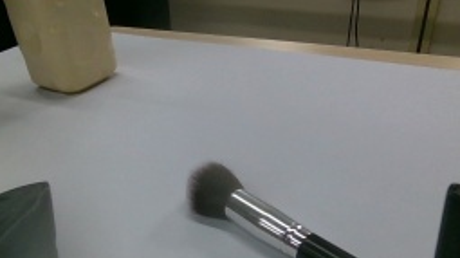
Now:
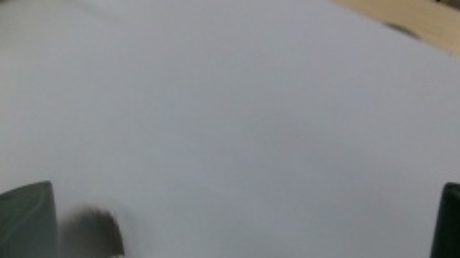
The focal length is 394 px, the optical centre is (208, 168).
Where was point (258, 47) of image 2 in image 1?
[294, 87]
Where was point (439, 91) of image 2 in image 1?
[444, 89]
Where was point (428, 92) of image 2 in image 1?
[436, 91]
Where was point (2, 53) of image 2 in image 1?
[96, 116]
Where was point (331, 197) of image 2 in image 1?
[389, 154]
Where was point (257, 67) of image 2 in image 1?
[297, 97]
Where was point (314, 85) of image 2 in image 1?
[346, 99]
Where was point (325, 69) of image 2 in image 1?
[351, 90]
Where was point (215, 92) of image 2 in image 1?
[271, 114]
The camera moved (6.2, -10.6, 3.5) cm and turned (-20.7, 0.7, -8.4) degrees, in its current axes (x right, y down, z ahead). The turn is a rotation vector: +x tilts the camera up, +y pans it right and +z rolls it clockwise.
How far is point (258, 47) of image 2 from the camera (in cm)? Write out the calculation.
In image 1: (294, 87)
Lens distortion: small
Corrected for the turn = (294, 87) rotated by (20.7, -0.7, 8.4) degrees = (326, -64)
Disparity in y = -64 - 47 = -111 px
Pixels from centre = -64 - 168 = -232 px
Depth = (focal length * move down - pixels from centre * move ahead) / disparity = (394 * (-10.6) - (-232) * 3.5) / (-111) = (-4176.4 - (-812)) / (-111) = -3364.4 / (-111) = 30.3 cm
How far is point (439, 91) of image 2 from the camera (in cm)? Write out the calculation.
In image 1: (444, 89)
Lens distortion: small
Corrected for the turn = (444, 89) rotated by (20.7, -0.7, 8.4) degrees = (490, -34)
Disparity in y = -34 - 91 = -125 px
Pixels from centre = -34 - 168 = -202 px
Depth = (focal length * move down - pixels from centre * move ahead) / disparity = (394 * (-10.6) - (-202) * 3.5) / (-125) = (-4176.4 - (-707)) / (-125) = -3469.4 / (-125) = 27.8 cm
